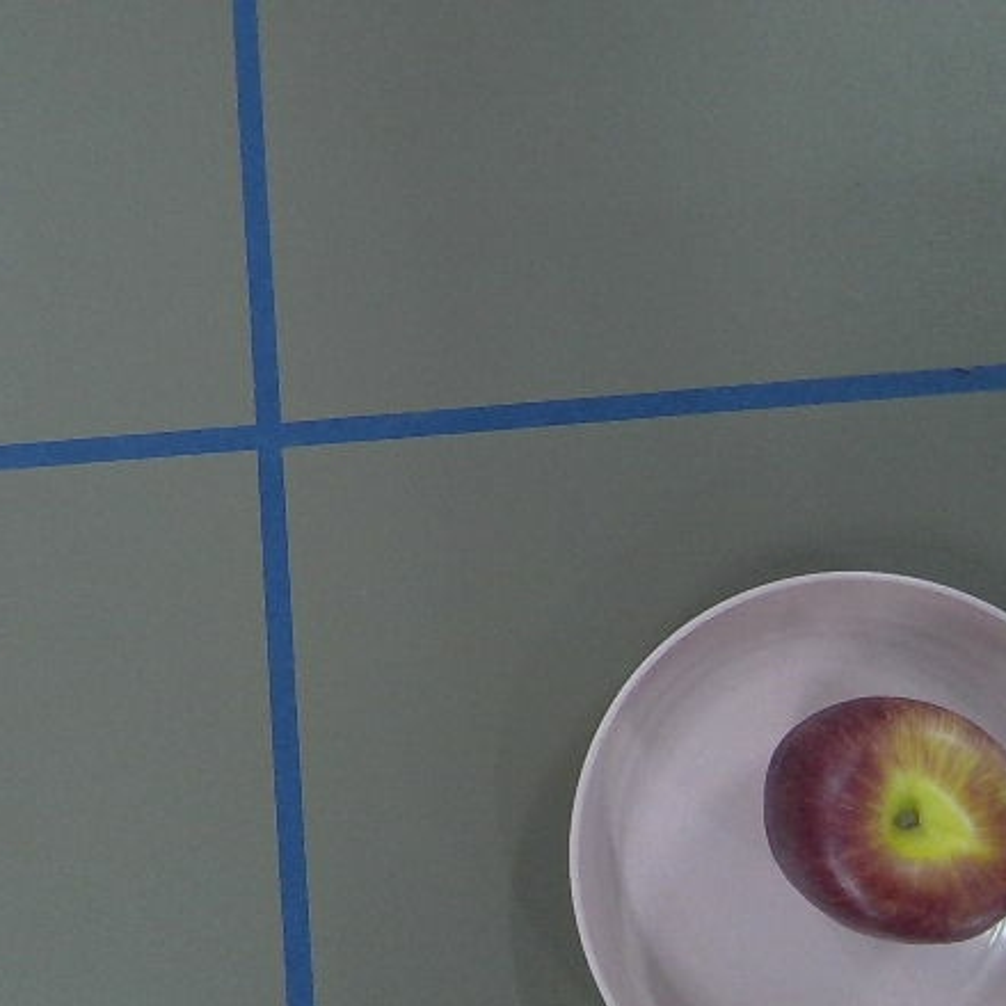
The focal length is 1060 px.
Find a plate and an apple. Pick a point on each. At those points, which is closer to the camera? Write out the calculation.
Plate: pixel (746, 995), depth ≈ 37.8 cm
Apple: pixel (897, 810), depth ≈ 31.9 cm
Comparison: 31.9 < 37.8
Answer: apple
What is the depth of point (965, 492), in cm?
40.2
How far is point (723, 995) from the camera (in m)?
0.378
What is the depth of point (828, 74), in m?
0.426
